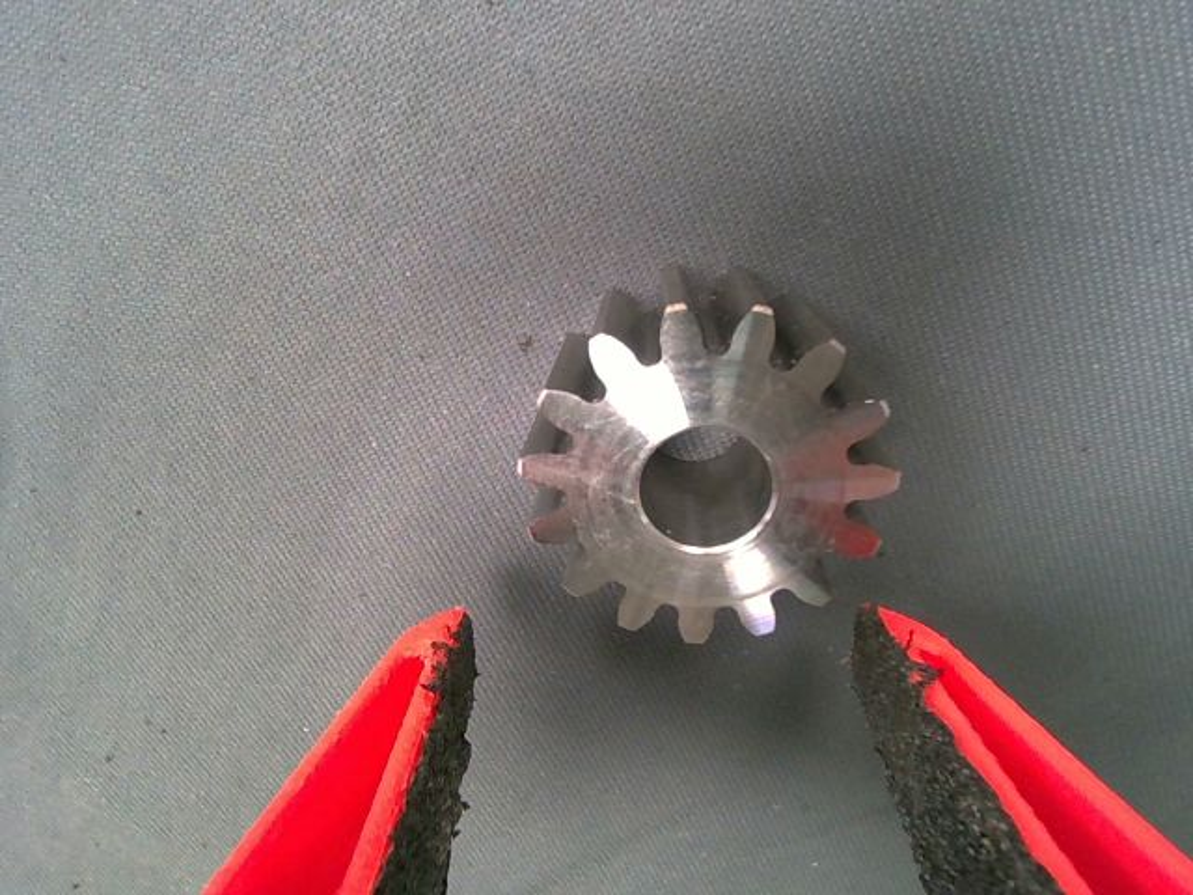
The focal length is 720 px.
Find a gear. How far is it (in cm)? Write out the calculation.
Position in the image: (705, 480)
Edge pixels: (563, 585), (842, 363)
Span in the image = sqrt((842 - 563)^2 + (585 - 363)^2) = 357 px
Real span: about 4.4 cm
Depth = focal length * real span / span in the image = 720 * 4.4 / 357 = 8.9 cm
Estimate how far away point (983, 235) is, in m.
0.091
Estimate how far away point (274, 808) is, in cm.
6.4
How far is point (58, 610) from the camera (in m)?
0.124
